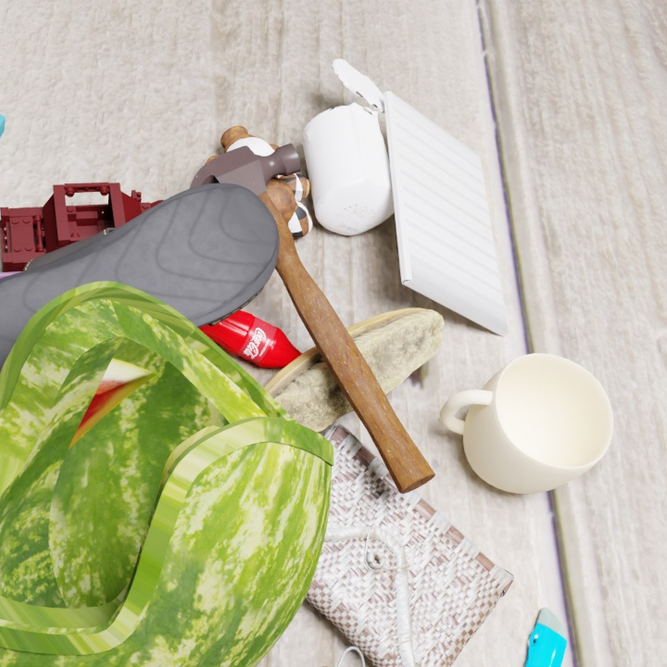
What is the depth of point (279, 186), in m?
0.745
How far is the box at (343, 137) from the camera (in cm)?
80.2
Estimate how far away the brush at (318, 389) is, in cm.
69.7
